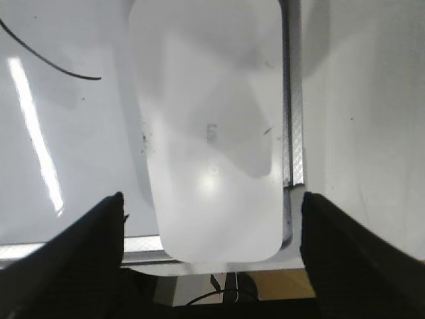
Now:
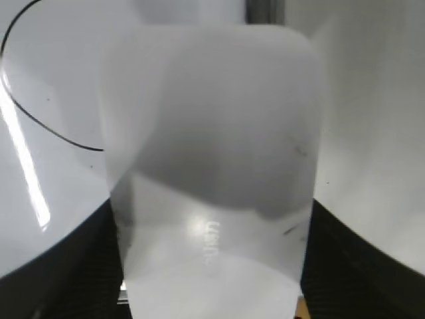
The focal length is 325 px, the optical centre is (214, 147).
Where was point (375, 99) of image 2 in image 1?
[413, 11]
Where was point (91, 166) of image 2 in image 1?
[83, 101]
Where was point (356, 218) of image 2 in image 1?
[390, 166]
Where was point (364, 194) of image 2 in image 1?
[401, 135]
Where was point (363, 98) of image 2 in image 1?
[398, 9]
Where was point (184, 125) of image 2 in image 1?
out of view
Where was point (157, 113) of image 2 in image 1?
out of view
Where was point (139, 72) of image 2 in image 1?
out of view
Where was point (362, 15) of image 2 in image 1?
out of view
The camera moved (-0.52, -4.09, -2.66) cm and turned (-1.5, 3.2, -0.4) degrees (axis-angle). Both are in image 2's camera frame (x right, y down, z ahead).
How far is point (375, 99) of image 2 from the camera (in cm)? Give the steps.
Match in image 1: (413, 11)
Lens distortion: small
Corrected for the turn = (413, 11) rotated by (1.5, -3.2, 0.4) degrees = (392, 7)
Disparity in y = 7 - 99 = -92 px
Pixels from centre = 7 - 147 = -140 px
Depth = (focal length * move down - pixels from centre * move ahead) / disparity = (325 * (-4.09) - (-140) * (-2.66)) / (-92) = (-1329.25 - 372.4) / (-92) = -1701.65 / (-92) = 18.5 cm
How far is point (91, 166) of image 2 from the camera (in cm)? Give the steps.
Match in image 1: (83, 101)
Lens distortion: small
Corrected for the turn = (83, 101) rotated by (1.5, -3.2, 0.4) degrees = (61, 90)
Disparity in y = 90 - 166 = -76 px
Pixels from centre = 90 - 147 = -57 px
Depth = (focal length * move down - pixels from centre * move ahead) / disparity = (325 * (-4.09) - (-57) * (-2.66)) / (-76) = (-1329.25 - 151.62) / (-76) = -1480.87 / (-76) = 19.5 cm
